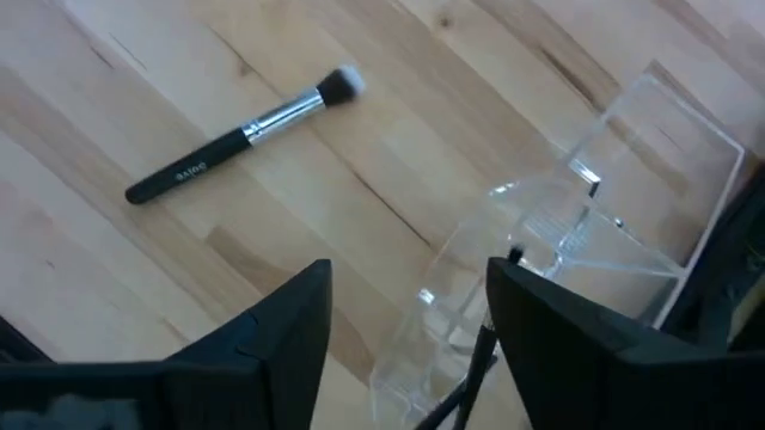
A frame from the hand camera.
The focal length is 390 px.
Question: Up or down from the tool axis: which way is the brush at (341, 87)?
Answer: Move up.

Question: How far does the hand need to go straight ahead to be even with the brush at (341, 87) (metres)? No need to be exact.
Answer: Something like 0.13 m.

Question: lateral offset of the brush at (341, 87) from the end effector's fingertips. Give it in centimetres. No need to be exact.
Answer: Approximately 3 cm to the left.

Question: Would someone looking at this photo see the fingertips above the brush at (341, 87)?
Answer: No.

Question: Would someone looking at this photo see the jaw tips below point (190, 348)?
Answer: No.

